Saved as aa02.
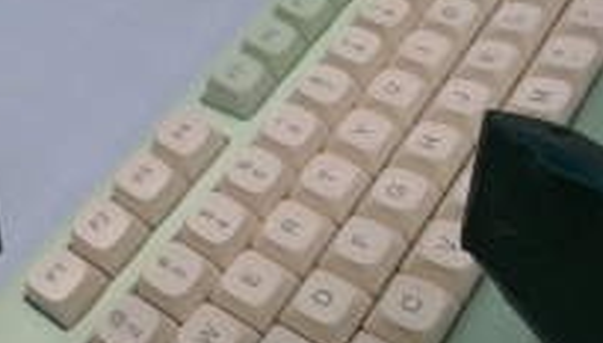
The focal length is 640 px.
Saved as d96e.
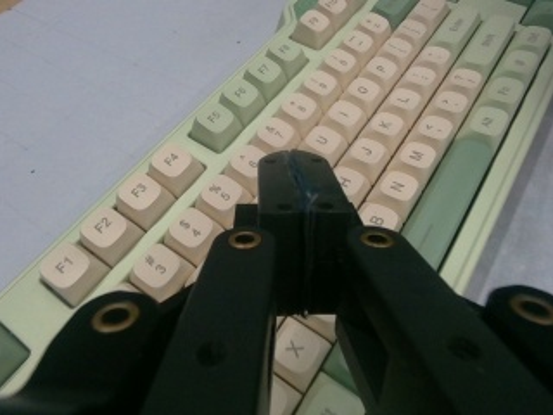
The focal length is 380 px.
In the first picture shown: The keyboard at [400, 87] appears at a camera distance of 20 cm.
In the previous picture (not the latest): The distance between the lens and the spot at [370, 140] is 19 cm.
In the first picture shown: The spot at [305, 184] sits 18 cm from the camera.
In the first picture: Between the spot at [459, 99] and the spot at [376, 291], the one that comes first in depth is the spot at [376, 291].
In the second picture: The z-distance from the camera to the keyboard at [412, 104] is 17 cm.
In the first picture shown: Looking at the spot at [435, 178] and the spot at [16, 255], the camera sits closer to the spot at [435, 178].
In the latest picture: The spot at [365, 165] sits 16 cm from the camera.
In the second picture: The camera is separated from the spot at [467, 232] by 15 cm.
